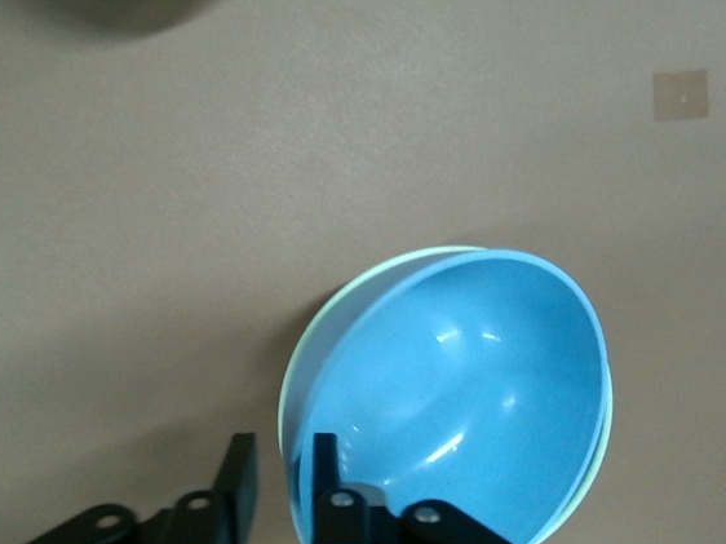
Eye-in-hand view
Q1. In the direction the gripper is pointing, how far off is the blue bowl at (466, 396)? Tell me briefly.
A1. The approach depth from the fingertips to the blue bowl at (466, 396) is about 6.4 centimeters.

Q2. Is the target, the blue bowl at (466, 396), left or right of where the fingers are? Tell me briefly.
A2. For alignment with the blue bowl at (466, 396), the direction of travel is right.

